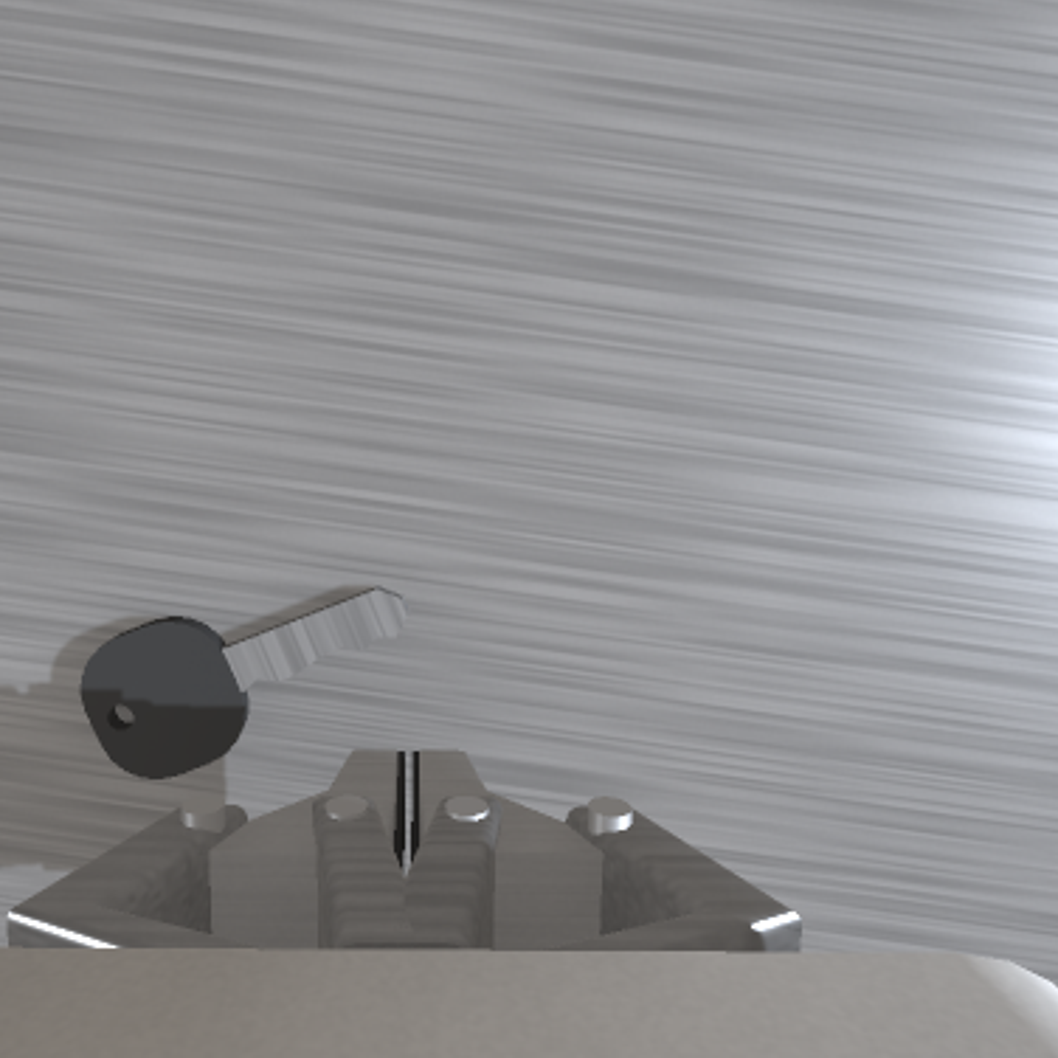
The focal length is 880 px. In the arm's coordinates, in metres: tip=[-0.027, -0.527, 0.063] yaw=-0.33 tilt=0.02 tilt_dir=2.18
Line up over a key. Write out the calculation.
Key: pixel (209, 679)
Going straight down, the gripper lands at: (412, 762)
Gap right in the image ≈ -0.030 m
Gap up in the image ≈ 0.014 m
Image right, in the arm's axes = (cos(yaw), sin(yaw)) = (cos(-0.33), sin(-0.33)) = (0.946, -0.324)
Image up, in the arm's axes = (-sin(yaw), cos(yaw)) = (0.324, 0.946)
Move = gap right × image right + gap up × image up = -0.030 × (0.946, -0.324) + 0.014 × (0.324, 0.946) = (-0.024, 0.023) m
Goal = tip + move = (-0.027, -0.527) + (-0.024, 0.023) = (-0.051, -0.504) m
Length of the move = √((-0.024)² + 0.023²) = 0.033 m
Lined up already (within 0.02 m)? 0.033 ≥ 0.02, so no
